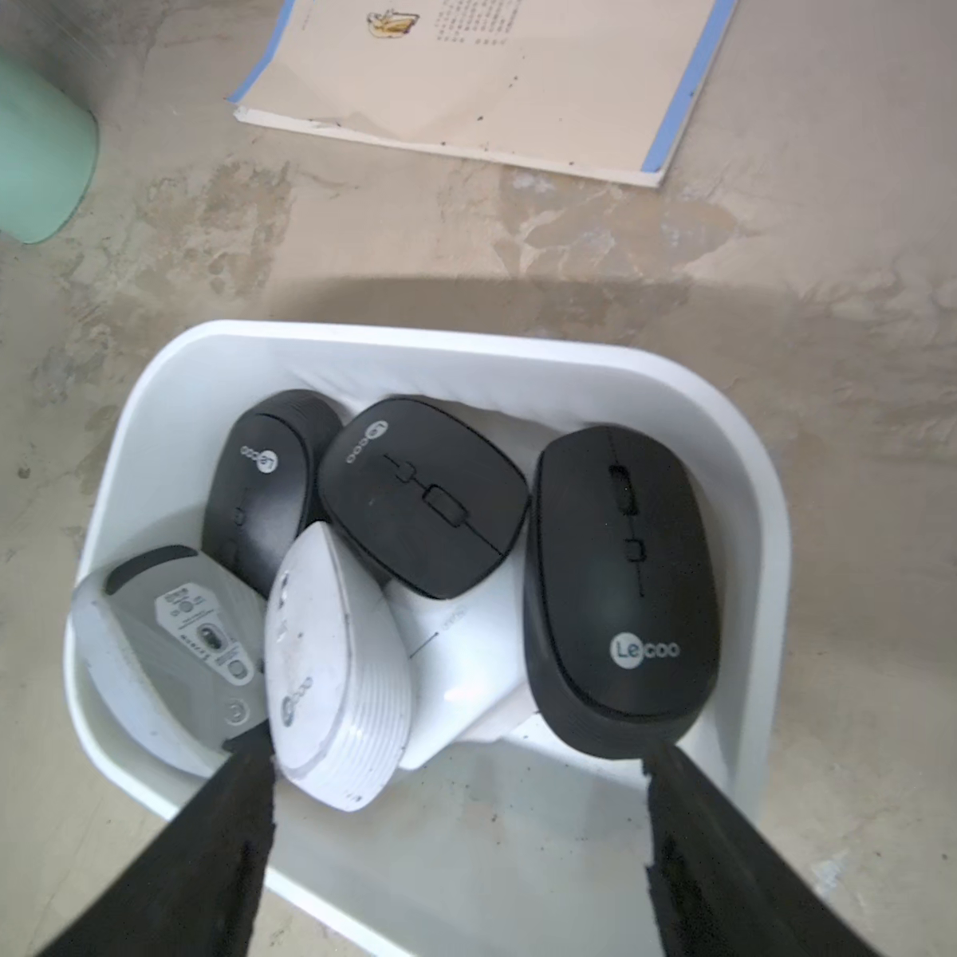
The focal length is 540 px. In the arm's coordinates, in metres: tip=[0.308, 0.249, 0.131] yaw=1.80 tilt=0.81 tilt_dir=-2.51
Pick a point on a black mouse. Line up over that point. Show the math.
Black mouse: at (623, 609)
Going straight down, the gripper lands at: (556, 718)
Gap right in the image ≈ 0.021 m
Gap up in the image ≈ 0.030 m
Image right, in the arm's axes = (cos(yaw), sin(yaw)) = (cos(1.80), sin(1.80)) = (-0.227, 0.974)
Image up, in the arm's axes = (-sin(yaw), cos(yaw)) = (-0.974, -0.227)
Move = gap right × image right + gap up × image up = 0.021 × (-0.227, 0.974) + 0.030 × (-0.974, -0.227) = (-0.034, 0.014) m
Goal = tip + move = (0.308, 0.249) + (-0.034, 0.014) = (0.274, 0.263) m
Length of the move = √((-0.034)² + 0.014²) = 0.037 m
Lined up already (within 0.02 m)? 0.037 ≥ 0.02, so no
